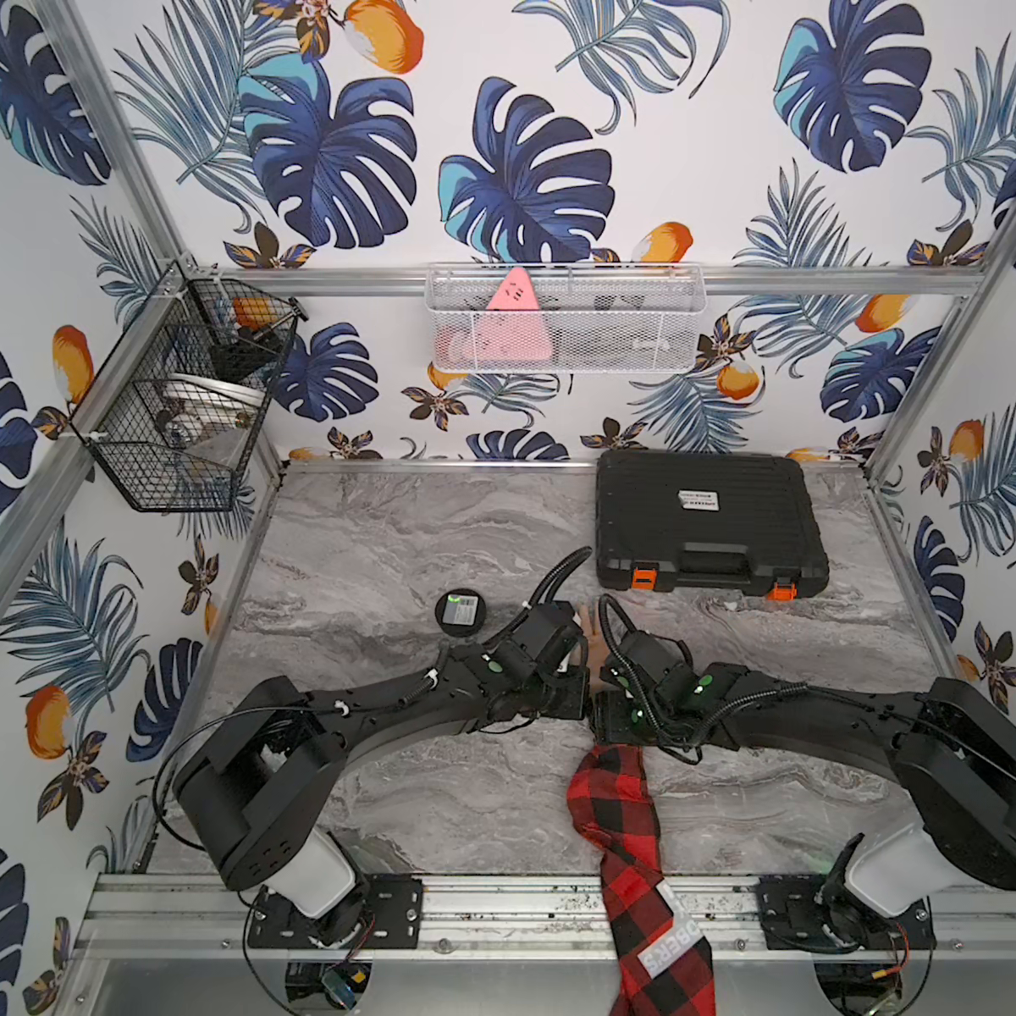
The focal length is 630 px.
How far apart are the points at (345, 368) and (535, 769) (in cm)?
74.5
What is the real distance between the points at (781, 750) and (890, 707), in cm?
11.4
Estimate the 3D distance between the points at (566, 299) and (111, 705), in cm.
83.9
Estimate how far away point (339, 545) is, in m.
1.13
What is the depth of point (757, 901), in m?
0.77
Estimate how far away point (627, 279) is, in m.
0.93
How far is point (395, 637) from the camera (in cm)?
100.9
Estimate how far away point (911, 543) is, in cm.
117.2
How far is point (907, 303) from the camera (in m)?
1.00
